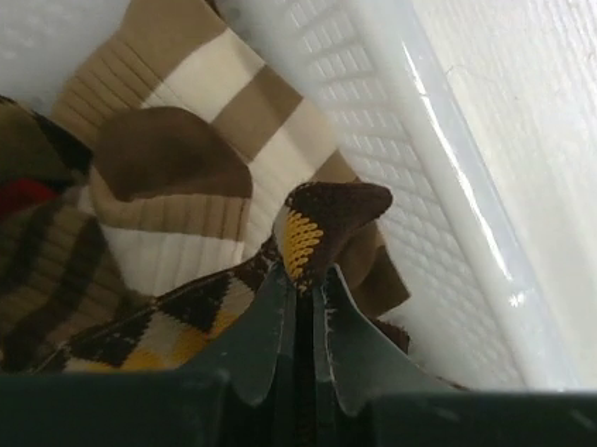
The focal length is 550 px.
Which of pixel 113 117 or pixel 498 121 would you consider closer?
pixel 113 117

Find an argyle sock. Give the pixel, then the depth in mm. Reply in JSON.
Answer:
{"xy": [316, 227], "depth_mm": 127}

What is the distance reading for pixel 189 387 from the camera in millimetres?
35

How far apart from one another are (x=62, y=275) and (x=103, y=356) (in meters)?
0.039

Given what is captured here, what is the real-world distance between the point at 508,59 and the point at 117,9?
165 mm

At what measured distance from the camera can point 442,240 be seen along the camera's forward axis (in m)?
0.176

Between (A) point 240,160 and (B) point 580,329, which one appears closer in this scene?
(A) point 240,160

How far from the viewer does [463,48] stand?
9.33 inches

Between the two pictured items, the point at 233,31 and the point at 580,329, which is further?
the point at 580,329

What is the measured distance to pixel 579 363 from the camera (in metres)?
0.286

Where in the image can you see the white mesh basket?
(463, 191)

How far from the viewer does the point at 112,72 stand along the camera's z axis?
0.208 metres

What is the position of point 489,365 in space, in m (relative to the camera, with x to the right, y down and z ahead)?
(0.074, 0.055, 0.214)

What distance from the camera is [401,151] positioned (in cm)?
16.5

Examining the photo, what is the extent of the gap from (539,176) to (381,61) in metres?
0.142

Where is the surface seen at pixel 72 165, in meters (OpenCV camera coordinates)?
(-0.095, -0.024, 0.232)

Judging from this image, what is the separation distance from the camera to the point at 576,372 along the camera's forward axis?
0.286 meters

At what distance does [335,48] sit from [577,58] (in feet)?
0.421

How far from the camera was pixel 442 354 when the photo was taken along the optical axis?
0.270 meters
